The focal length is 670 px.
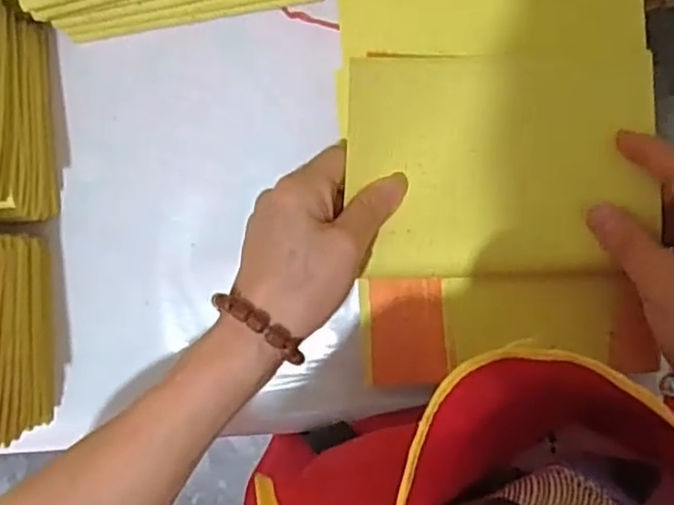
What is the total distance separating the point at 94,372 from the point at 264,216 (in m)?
0.180

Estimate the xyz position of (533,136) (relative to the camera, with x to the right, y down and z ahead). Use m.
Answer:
(0.102, -0.060, 0.345)

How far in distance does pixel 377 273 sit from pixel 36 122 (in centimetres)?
22.8

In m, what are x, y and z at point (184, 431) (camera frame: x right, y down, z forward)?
(-0.067, 0.079, 0.293)

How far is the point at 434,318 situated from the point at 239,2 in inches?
8.46

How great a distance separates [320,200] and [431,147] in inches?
2.86

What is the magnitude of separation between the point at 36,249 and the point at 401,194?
0.229 metres

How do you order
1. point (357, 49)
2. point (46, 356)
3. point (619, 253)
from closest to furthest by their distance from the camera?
point (619, 253), point (357, 49), point (46, 356)

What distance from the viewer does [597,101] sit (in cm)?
33.4

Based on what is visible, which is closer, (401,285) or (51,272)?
(401,285)

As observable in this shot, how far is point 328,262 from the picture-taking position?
0.304 meters

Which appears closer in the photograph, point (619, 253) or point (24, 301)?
point (619, 253)

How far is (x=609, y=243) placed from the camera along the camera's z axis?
12.70 inches

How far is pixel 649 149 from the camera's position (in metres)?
0.316

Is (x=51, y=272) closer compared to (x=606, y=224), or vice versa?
(x=606, y=224)

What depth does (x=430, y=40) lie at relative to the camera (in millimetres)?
353

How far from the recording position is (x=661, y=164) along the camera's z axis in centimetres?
31.2

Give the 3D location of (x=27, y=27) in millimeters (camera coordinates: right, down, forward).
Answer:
(-186, -136, 402)

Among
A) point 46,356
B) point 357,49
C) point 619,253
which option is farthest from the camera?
point 46,356

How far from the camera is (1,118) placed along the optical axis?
0.370 meters

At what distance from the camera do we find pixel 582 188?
34.0 cm

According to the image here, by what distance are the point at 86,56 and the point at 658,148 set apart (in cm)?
33.4

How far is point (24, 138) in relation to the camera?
0.390 metres
